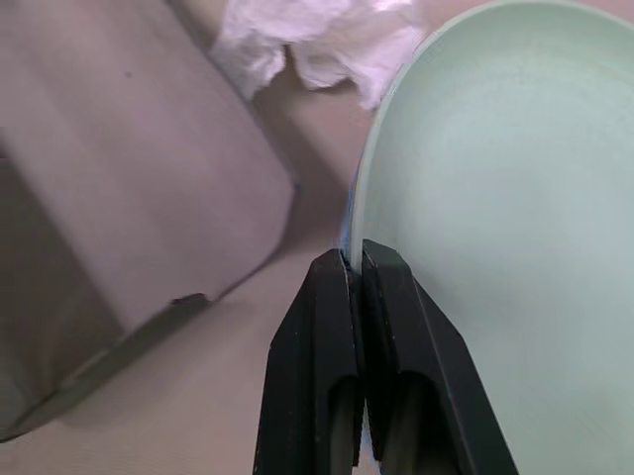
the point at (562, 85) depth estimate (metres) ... 0.146
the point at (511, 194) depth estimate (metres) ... 0.130
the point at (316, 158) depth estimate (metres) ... 0.158
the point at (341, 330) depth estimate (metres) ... 0.063
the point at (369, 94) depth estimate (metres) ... 0.181
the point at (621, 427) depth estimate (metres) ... 0.119
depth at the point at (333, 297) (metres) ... 0.068
